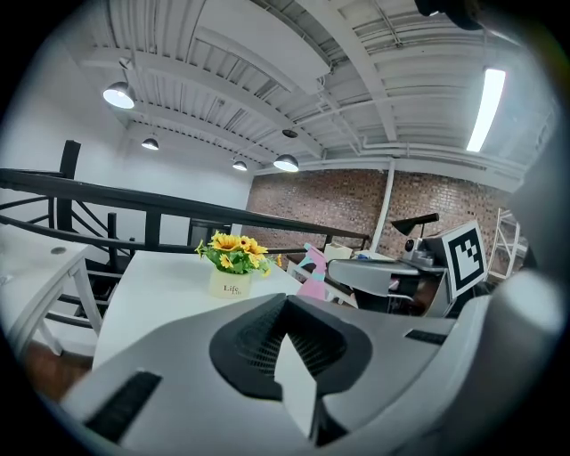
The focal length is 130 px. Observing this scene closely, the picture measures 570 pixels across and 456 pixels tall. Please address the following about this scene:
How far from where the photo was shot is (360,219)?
2.971 m

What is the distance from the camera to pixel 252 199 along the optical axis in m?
5.447

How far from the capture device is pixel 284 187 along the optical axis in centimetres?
445.6

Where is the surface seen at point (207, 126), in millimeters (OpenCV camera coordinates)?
(-2052, -2662, 2732)

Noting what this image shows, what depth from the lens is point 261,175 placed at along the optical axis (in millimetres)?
5291

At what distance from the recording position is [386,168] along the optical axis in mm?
2586

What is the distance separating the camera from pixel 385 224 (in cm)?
264.4

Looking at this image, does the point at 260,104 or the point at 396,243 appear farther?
the point at 396,243

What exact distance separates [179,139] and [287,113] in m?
3.578

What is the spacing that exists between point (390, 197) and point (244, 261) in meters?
3.482

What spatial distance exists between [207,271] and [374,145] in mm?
3450

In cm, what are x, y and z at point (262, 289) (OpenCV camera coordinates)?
(-8.2, 22.1, 44.6)

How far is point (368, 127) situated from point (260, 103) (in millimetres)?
2141

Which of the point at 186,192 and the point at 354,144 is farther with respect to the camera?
the point at 186,192

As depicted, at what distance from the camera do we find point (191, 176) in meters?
3.811

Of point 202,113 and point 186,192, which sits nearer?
point 202,113

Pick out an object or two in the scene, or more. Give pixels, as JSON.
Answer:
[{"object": "spray bottle", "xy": [312, 289]}]

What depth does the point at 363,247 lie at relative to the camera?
2.845 metres
